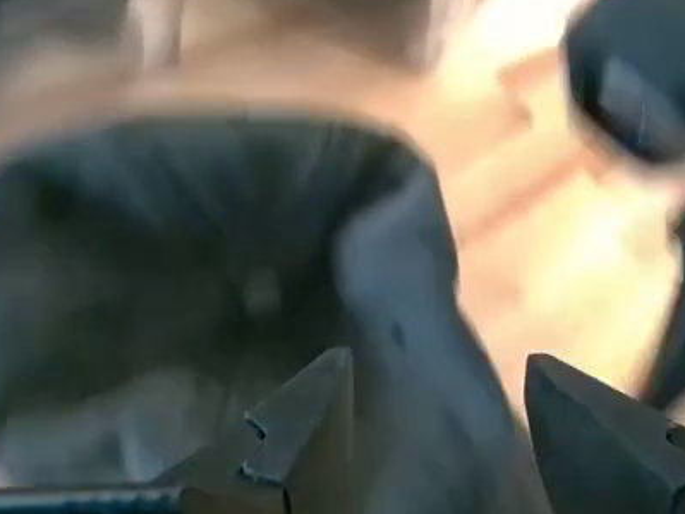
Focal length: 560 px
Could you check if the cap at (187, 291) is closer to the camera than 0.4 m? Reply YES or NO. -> YES
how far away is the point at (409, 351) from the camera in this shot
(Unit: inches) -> That's 9.2 in.
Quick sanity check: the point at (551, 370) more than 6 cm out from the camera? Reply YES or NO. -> YES
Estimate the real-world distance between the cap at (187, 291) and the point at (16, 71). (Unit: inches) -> Around 4.8 in, point to point.
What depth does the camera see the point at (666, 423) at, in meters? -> Estimated at 0.071 m.
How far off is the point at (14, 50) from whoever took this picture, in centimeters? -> Somewhere near 26.0 cm.
